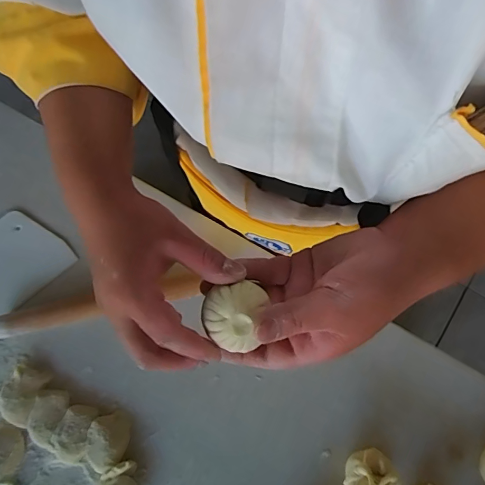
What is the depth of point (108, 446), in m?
0.408
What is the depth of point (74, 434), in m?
0.412
